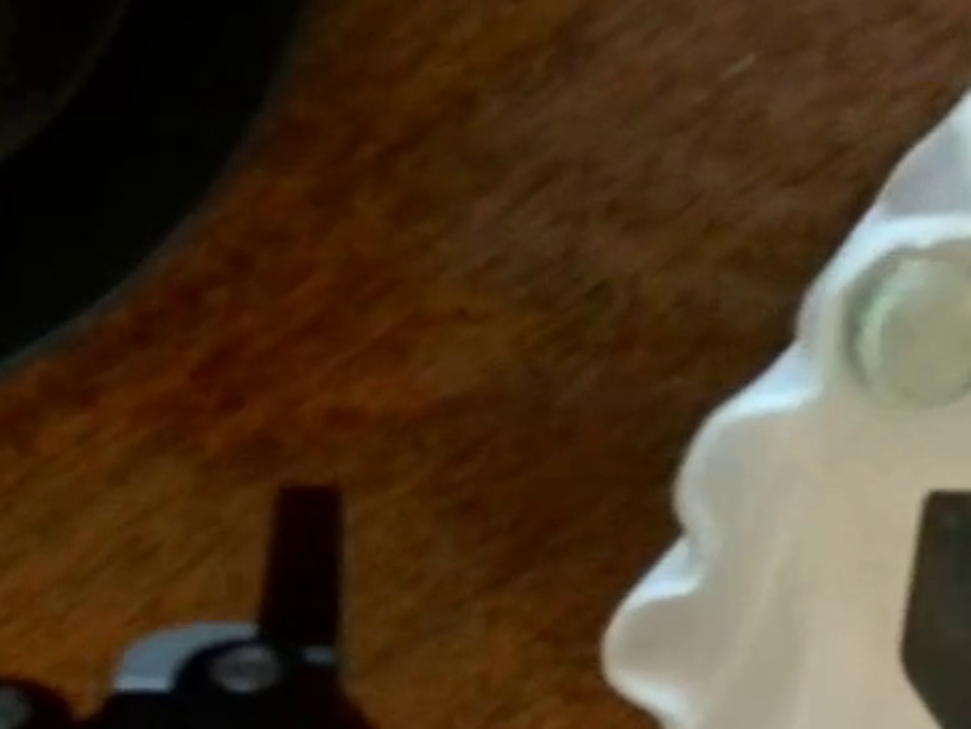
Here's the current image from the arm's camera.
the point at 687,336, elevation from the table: 0.0 centimeters
